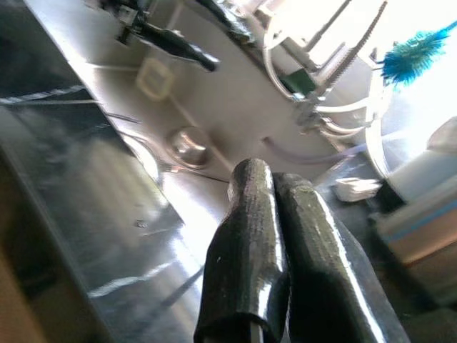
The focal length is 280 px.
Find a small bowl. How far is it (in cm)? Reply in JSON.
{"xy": [188, 144], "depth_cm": 62.5}
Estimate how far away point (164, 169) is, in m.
0.582
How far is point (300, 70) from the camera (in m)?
0.580
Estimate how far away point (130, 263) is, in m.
0.172
